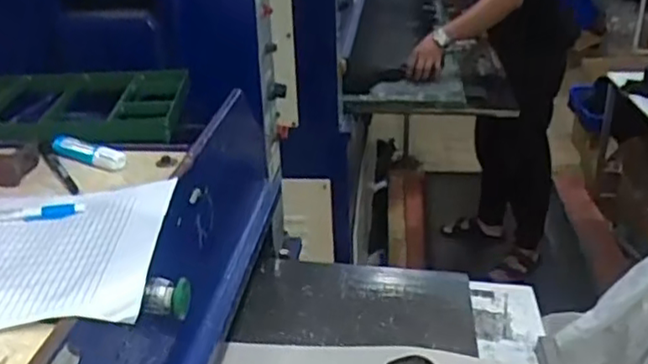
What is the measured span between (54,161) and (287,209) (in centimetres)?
122.6

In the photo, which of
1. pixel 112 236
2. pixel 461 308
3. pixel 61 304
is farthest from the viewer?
pixel 461 308

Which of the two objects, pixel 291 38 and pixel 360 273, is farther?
pixel 291 38

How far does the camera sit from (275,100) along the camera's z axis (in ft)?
3.699

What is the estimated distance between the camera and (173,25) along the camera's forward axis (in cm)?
107.0

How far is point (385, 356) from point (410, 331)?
0.061m

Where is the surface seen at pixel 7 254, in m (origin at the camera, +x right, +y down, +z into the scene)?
(-0.265, 0.061, 0.551)

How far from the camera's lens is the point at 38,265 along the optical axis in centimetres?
53.2

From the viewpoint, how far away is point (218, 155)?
87.9 cm

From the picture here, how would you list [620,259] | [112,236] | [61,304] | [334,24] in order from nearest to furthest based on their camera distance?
[61,304] → [112,236] → [334,24] → [620,259]

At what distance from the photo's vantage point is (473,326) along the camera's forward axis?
39.05 inches

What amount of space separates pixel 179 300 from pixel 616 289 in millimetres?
1505

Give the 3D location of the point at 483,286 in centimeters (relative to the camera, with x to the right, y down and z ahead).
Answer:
(26.2, 17.1, 107.5)

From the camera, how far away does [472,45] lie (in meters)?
2.086

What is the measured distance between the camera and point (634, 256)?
104.26 inches

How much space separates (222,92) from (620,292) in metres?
1.275

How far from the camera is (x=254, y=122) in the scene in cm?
105.5

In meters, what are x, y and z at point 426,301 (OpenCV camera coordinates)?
(0.159, 0.185, 1.016)

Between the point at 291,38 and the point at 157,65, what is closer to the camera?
the point at 157,65

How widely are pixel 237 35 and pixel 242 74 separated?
0.066 m

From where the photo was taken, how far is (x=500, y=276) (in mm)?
2590

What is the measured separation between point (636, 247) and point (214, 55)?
7.276 feet

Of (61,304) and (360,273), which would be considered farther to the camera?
(360,273)
